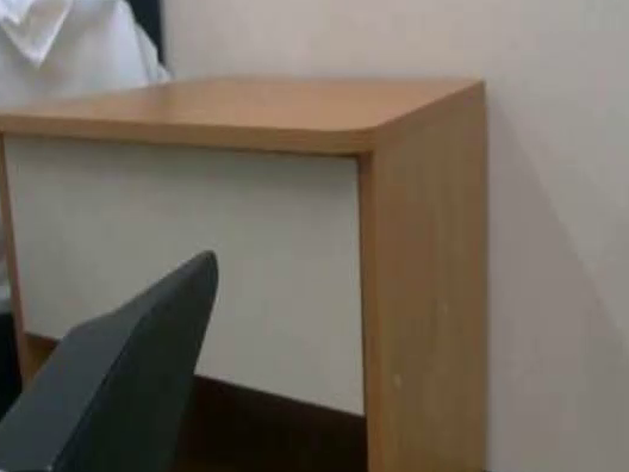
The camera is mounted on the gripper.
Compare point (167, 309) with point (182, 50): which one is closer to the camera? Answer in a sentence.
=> Measured from the camera, the closer of point (167, 309) and point (182, 50) is point (167, 309).
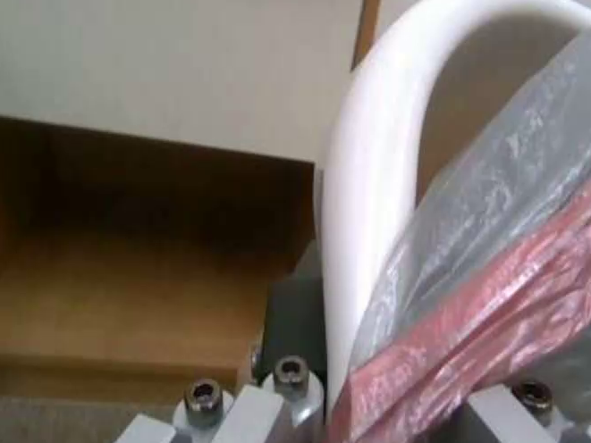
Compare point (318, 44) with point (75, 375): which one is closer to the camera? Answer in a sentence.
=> Measured from the camera, the closer of point (318, 44) and point (75, 375) is point (318, 44).
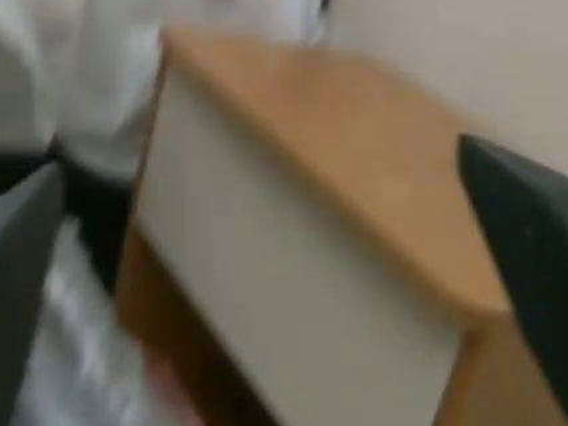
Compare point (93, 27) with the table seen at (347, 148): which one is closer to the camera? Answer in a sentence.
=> Measured from the camera, the closer of point (93, 27) and the table seen at (347, 148) is the table seen at (347, 148).
